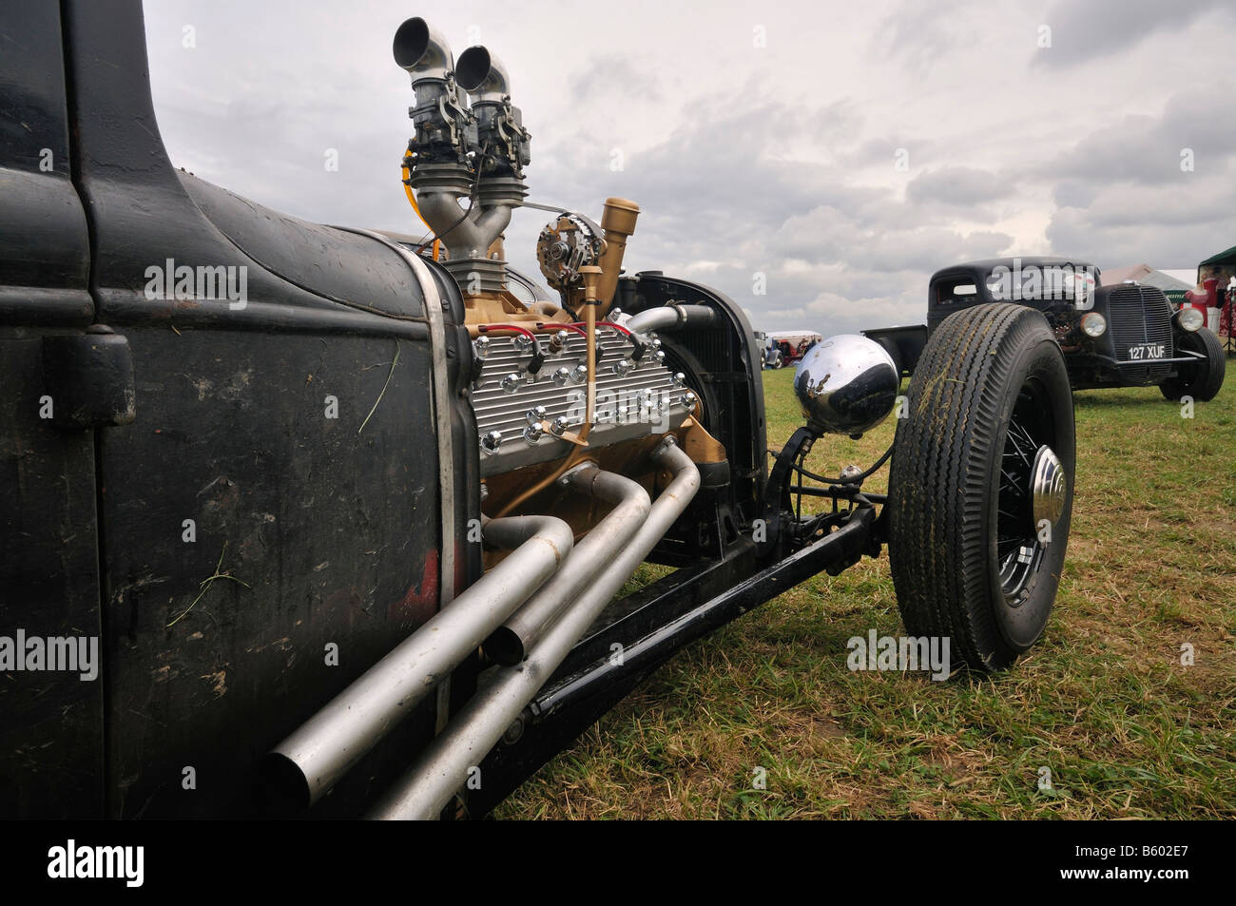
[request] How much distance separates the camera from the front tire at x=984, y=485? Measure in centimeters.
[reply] About 183.5 centimeters.
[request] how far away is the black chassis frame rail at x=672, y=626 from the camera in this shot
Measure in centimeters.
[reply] Close to 169.7 centimeters.
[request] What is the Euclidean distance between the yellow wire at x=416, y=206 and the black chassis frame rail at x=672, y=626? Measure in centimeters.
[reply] Best guess: 89.0 centimeters.
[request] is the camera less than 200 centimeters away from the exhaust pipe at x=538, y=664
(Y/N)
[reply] Y.
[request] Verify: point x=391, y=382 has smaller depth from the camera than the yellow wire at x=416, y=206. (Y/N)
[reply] Y.
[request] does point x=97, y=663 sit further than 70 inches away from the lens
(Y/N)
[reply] N.
